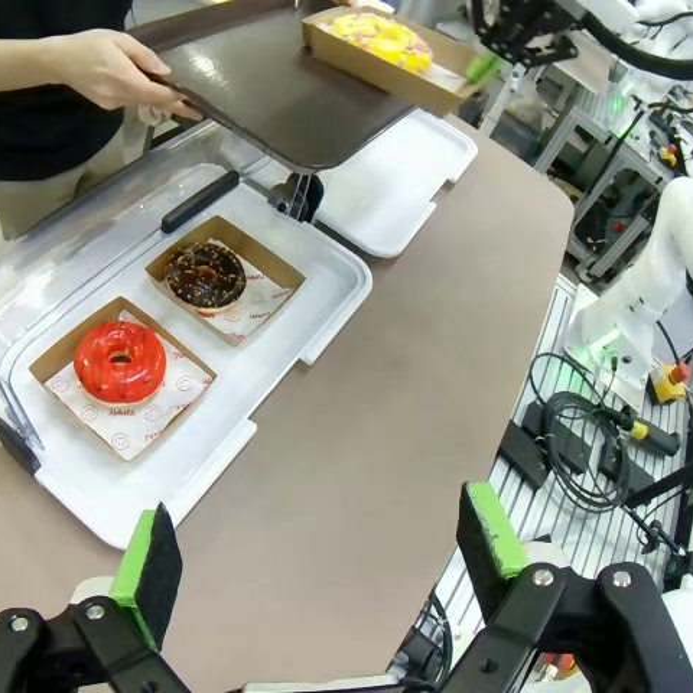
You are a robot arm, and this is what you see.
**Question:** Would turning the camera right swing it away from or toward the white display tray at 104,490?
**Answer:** away from

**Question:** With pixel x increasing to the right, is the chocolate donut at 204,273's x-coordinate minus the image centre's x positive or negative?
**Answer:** negative

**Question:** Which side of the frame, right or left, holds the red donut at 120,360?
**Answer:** left

